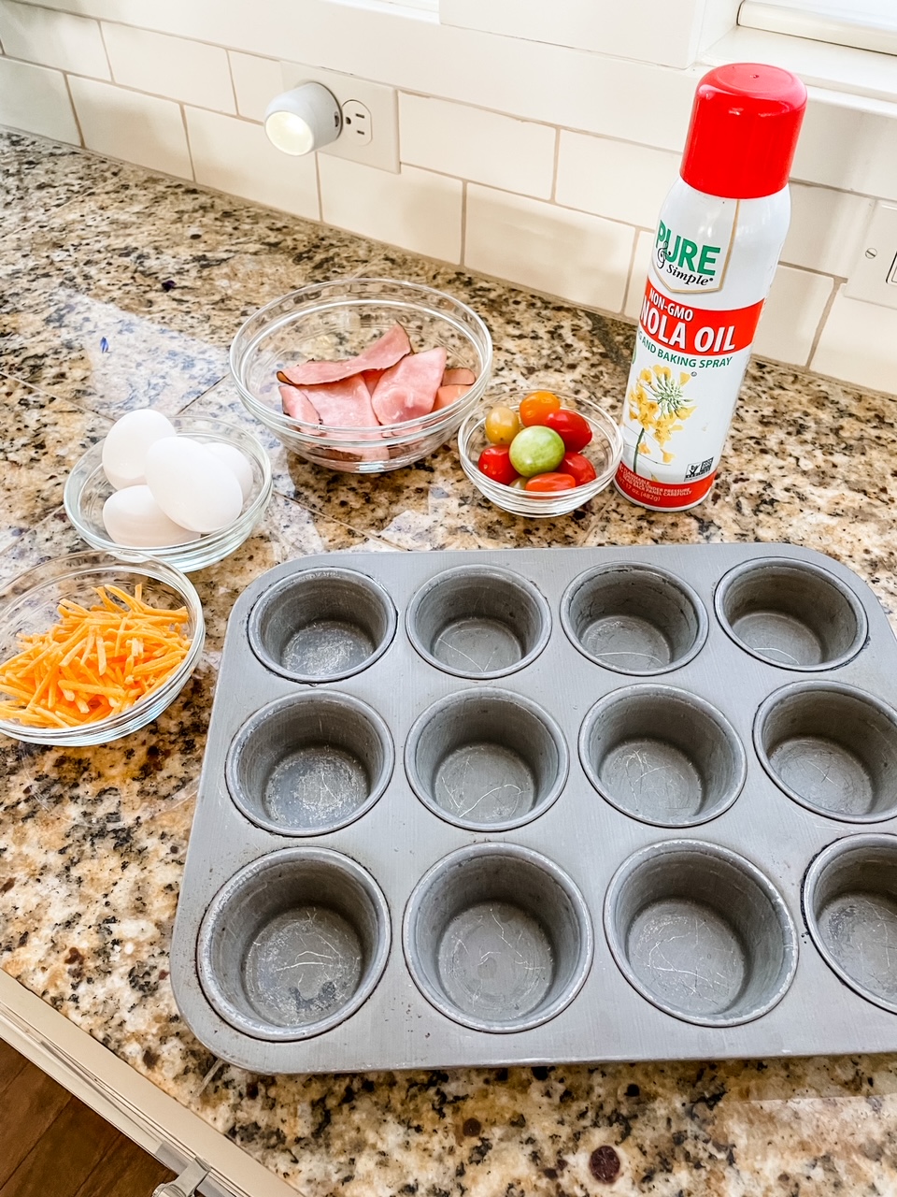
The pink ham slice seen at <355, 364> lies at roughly 78.6 cm from the camera.
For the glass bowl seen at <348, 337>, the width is 16.4 cm.
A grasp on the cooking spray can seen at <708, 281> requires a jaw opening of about 5.6 cm.
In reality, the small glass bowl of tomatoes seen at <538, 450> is 9.2 cm wide.
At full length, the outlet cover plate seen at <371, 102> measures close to 9.9 cm.
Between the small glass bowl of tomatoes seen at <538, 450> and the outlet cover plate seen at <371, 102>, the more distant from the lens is the outlet cover plate.
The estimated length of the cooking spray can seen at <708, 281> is 21.6 cm.
